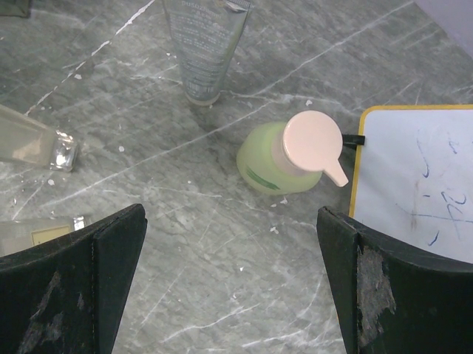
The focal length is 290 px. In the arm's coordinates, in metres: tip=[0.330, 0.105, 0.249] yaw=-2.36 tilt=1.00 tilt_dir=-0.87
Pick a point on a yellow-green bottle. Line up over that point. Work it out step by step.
Yellow-green bottle: at (283, 158)
Where the gripper would land: (216, 206)
Offset right in the image ≈ 0.046 m
Offset up in the image ≈ 0.039 m
Image right, in the arm's axes = (cos(yaw), sin(yaw)) = (cos(-2.36), sin(-2.36)) = (-0.710, -0.704)
Image up, in the arm's axes = (-sin(yaw), cos(yaw)) = (0.704, -0.710)
Move = offset right × image right + offset up × image up = 0.046 × (-0.710, -0.704) + 0.039 × (0.704, -0.710) = (-0.005, -0.060) m
New position = tip + move = (0.330, 0.105) + (-0.005, -0.060) = (0.325, 0.045) m
Length of the move = √((-0.005)² + (-0.060)²) = 0.060 m
Lined up before moving (within 0.02 m)? 0.060 ≥ 0.02, so no
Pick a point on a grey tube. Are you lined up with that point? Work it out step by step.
Grey tube: at (205, 27)
Where the gripper would land: (216, 206)
Offset right in the image ≈ -0.018 m
Offset up in the image ≈ 0.152 m
Image right, in the arm's axes = (cos(yaw), sin(yaw)) = (cos(-2.36), sin(-2.36)) = (-0.710, -0.704)
Image up, in the arm's axes = (-sin(yaw), cos(yaw)) = (0.704, -0.710)
Move = offset right × image right + offset up × image up = -0.018 × (-0.710, -0.704) + 0.152 × (0.704, -0.710) = (0.120, -0.095) m
New position = tip + move = (0.330, 0.105) + (0.120, -0.095) = (0.450, 0.010) m
Length of the move = √(0.120² + (-0.095)²) = 0.153 m
Lined up (within 0.02 m)? 0.153 ≥ 0.02, so no
